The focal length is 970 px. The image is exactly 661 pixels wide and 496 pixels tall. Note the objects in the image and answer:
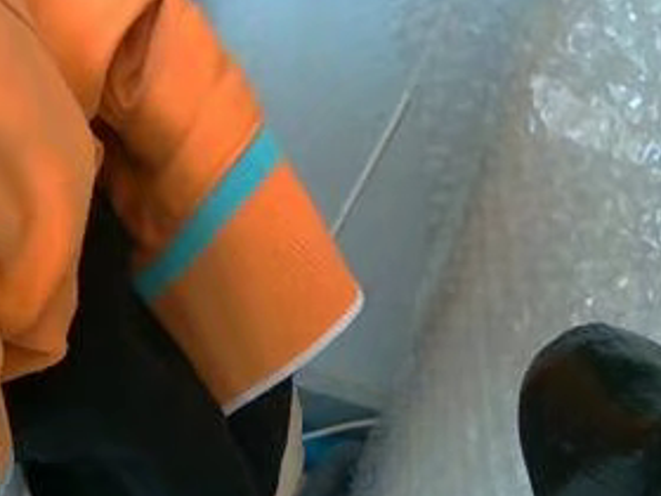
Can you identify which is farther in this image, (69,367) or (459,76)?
(459,76)

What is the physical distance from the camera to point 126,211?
0.213 meters

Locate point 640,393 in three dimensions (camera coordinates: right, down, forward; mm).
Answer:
(27, 13, 87)

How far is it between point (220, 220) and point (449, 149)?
0.450 ft

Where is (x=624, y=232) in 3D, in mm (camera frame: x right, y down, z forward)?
(81, -3, 283)

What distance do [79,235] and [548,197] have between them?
0.177 metres

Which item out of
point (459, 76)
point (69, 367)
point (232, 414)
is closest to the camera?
point (69, 367)

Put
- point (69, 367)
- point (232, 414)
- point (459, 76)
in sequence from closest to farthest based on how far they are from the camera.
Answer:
point (69, 367) → point (232, 414) → point (459, 76)

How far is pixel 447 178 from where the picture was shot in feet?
1.097

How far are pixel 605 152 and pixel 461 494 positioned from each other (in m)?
0.136

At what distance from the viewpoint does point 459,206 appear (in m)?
0.330

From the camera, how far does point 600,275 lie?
0.957ft

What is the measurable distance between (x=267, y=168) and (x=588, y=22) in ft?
0.350

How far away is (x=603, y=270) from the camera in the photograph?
0.953 feet

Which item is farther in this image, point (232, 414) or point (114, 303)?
point (232, 414)

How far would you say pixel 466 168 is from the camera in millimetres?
323

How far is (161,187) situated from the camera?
209mm

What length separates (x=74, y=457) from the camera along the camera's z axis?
0.185 meters

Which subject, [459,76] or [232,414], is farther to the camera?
[459,76]

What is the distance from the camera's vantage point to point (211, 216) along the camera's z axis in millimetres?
209

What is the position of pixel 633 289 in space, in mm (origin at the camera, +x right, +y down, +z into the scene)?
(86, 13, 288)

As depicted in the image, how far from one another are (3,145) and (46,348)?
3.5cm

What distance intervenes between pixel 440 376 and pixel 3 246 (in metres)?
0.228
